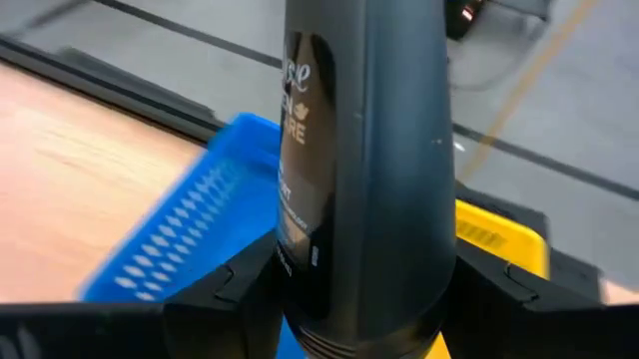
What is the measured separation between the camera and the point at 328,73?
0.205ft

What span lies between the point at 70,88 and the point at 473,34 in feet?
7.71

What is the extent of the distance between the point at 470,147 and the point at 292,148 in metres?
1.63

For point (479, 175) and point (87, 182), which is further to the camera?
point (479, 175)

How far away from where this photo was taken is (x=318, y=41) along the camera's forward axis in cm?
6.3

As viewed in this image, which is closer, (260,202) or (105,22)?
(260,202)

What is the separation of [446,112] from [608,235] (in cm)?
173.6

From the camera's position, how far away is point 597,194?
57.10 inches

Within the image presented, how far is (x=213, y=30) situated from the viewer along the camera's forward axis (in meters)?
1.82

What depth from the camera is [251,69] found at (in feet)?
5.53

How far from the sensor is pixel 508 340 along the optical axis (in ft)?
0.20

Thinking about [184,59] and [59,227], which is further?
[184,59]

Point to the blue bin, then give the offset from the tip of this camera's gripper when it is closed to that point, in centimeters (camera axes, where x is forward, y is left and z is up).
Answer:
(200, 229), offset (12.2, 9.7, -1.6)

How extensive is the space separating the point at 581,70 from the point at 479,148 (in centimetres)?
114.6

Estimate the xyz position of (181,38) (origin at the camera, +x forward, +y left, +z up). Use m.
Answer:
(1.758, 0.768, 0.786)

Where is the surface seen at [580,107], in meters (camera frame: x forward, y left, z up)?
(1.797, -1.454, 0.420)

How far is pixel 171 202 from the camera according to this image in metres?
0.20

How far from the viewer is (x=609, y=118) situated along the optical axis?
177.5 centimetres
